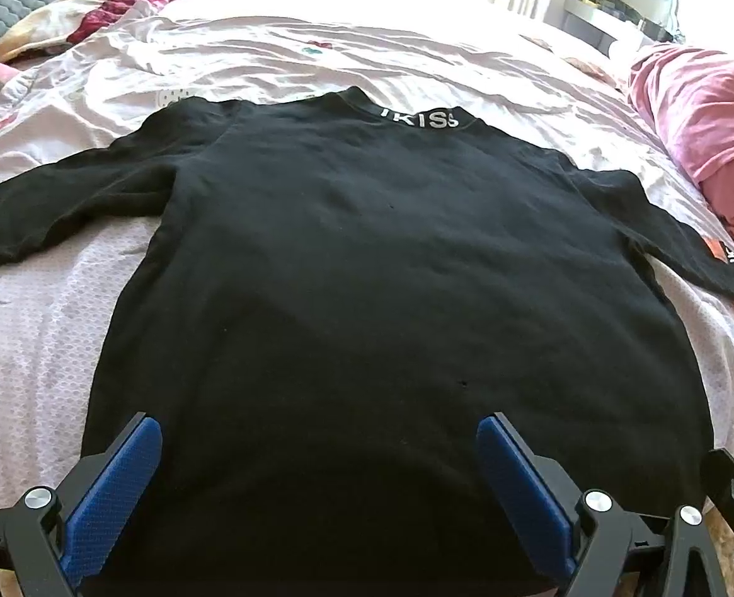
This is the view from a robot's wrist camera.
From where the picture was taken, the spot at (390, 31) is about 60 centimeters away.
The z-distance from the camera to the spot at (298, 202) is 26 centimeters.
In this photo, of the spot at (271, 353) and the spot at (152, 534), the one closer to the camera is the spot at (152, 534).
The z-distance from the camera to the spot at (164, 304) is 18 centimeters.
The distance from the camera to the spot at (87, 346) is 17 centimeters.
